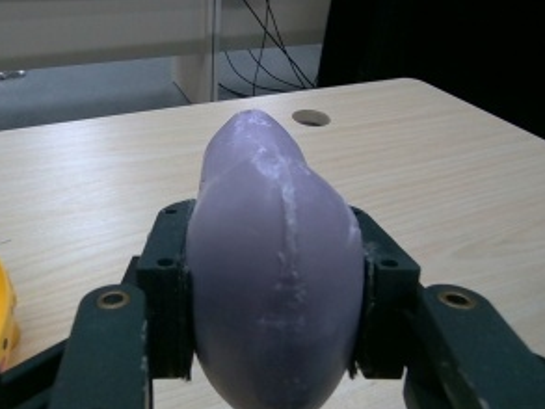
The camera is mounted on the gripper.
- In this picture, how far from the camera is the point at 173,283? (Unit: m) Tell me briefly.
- Estimated at 0.073 m.
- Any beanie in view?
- No
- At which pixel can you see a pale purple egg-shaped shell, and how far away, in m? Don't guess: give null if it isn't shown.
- 270,242, 0.066 m
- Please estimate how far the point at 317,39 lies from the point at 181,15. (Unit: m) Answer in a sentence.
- My estimate is 0.686 m.
